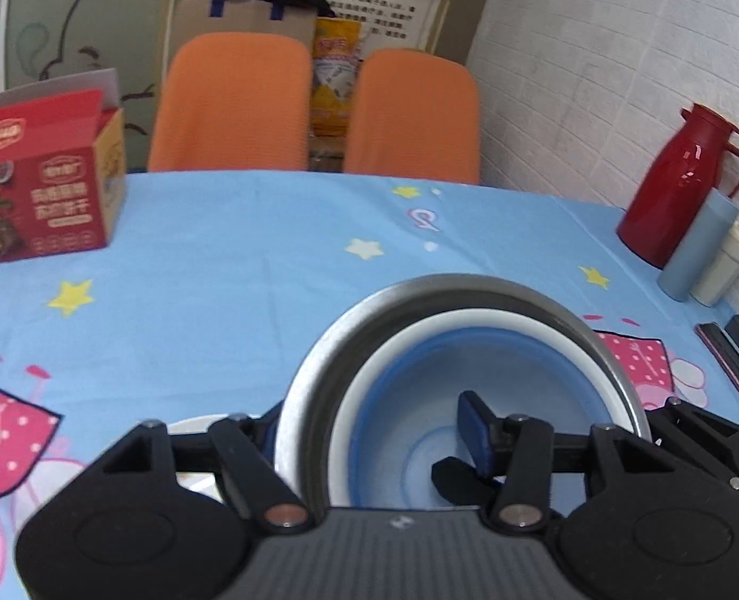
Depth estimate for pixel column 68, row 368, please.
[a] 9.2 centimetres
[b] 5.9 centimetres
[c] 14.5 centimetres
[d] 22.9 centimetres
[d] 22.9 centimetres
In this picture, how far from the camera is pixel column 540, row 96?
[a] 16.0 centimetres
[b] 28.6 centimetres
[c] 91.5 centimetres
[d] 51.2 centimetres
[c] 91.5 centimetres
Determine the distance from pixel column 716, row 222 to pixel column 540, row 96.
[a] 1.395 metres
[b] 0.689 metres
[b] 0.689 metres
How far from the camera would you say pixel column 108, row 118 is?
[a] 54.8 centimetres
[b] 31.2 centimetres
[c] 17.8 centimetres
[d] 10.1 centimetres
[b] 31.2 centimetres
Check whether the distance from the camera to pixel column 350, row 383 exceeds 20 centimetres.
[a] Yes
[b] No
[b] No
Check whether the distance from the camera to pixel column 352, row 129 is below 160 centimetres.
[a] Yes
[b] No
[a] Yes
